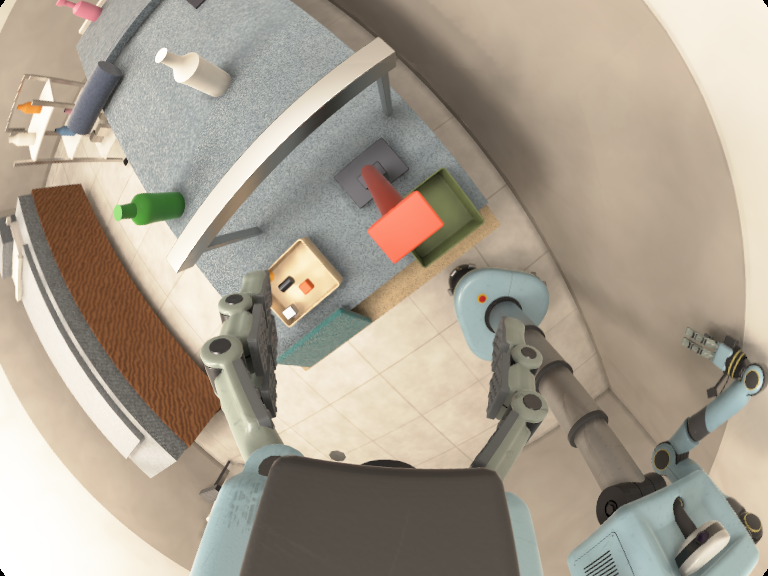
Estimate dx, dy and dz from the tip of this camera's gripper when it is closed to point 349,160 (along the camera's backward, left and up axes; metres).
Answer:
(-0.458, 0.079, 0.305)

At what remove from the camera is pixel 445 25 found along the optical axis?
63.3cm

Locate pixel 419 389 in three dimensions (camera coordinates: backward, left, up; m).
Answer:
(-1.749, -0.227, -0.650)

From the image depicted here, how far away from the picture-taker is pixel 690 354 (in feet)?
1.71

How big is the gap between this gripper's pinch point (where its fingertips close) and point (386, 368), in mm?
1639

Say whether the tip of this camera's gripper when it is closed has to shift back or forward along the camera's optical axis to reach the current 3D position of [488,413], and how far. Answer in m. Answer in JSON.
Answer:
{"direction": "back", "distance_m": 0.043}

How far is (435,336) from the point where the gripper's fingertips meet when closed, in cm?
153.7

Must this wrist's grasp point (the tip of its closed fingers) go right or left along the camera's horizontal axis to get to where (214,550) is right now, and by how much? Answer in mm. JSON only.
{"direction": "left", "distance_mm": 31}

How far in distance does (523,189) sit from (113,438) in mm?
2958

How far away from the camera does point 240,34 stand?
0.49m

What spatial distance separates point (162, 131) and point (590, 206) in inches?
53.67

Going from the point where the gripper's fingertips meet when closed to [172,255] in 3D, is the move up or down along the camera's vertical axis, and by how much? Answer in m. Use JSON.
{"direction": "up", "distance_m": 0.071}

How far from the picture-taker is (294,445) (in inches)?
78.85

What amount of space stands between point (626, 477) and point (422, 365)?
138.0 centimetres

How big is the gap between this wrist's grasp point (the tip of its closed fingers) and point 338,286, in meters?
0.56

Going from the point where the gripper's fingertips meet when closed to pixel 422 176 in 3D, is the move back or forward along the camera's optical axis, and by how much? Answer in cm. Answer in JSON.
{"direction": "forward", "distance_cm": 46.0}

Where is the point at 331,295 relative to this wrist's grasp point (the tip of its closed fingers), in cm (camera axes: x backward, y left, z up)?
(-55.7, 13.1, -0.2)

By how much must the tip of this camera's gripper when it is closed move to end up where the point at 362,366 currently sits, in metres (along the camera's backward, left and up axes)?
(-1.574, 0.133, -0.467)

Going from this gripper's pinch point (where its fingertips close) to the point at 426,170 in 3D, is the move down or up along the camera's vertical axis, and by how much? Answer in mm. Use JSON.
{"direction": "up", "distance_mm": 279}

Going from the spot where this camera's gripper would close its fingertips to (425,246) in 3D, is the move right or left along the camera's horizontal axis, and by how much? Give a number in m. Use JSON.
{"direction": "right", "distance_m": 0.094}
